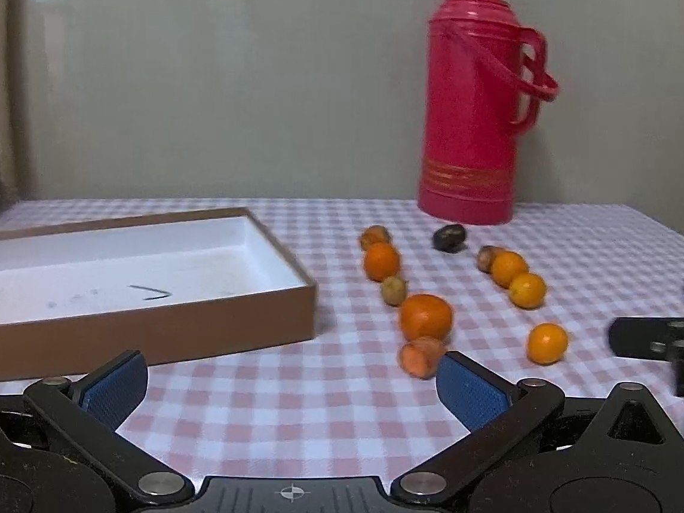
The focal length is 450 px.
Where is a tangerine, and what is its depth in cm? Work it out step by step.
Pixel: (423, 315)
Edge pixels: (399, 317), (453, 317)
Span in the image = 453 - 399 = 54 px
Actual span ≈ 4.0 cm
Distance = focal length × actual span / span in the image = 450 × 4.0 / 54 = 33.3 cm
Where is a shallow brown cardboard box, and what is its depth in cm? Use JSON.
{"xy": [204, 329], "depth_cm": 29.7}
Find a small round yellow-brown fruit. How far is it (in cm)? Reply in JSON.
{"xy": [393, 288], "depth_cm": 37.3}
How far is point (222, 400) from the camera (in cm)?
26.6
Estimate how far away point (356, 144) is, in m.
0.705
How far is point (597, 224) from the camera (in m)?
0.605
